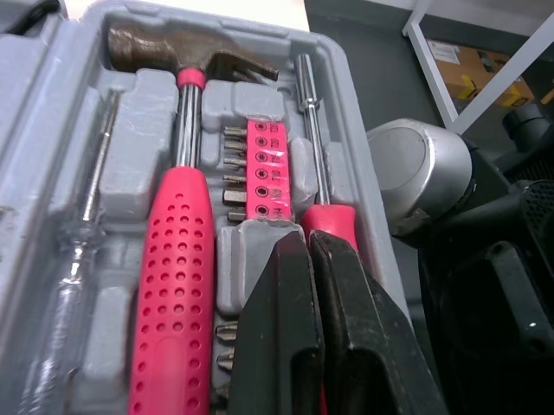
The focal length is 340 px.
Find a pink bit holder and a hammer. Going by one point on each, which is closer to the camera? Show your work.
Pink bit holder: at (265, 163), depth ≈ 12.5 cm
Hammer: at (178, 259), depth ≈ 9.9 cm
Depths: 9.9 < 12.5
Answer: hammer
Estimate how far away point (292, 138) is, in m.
0.14
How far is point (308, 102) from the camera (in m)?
0.15
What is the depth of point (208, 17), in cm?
15.6
